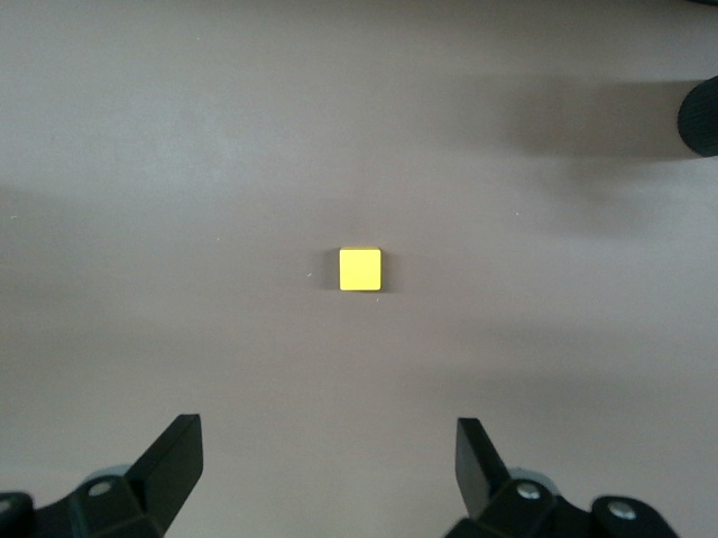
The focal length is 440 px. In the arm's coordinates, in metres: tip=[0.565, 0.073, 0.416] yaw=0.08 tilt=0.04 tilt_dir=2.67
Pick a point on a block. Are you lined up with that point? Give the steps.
Block: at (360, 263)
Going straight down, the gripper lands at: (360, 290)
Gap right in the image ≈ 0.001 m
Gap up in the image ≈ 0.032 m
Image right, in the arm's axes = (cos(yaw), sin(yaw)) = (cos(0.08), sin(0.08)) = (0.997, 0.080)
Image up, in the arm's axes = (-sin(yaw), cos(yaw)) = (-0.080, 0.997)
Move = gap right × image right + gap up × image up = 0.001 × (0.997, 0.080) + 0.032 × (-0.080, 0.997) = (-0.002, 0.032) m
Target = tip + move = (0.565, 0.073) + (-0.002, 0.032) = (0.563, 0.105) m
Length of the move = √((-0.002)² + 0.032²) = 0.032 m
Lined up (within 0.02 m)? 0.032 ≥ 0.02, so no
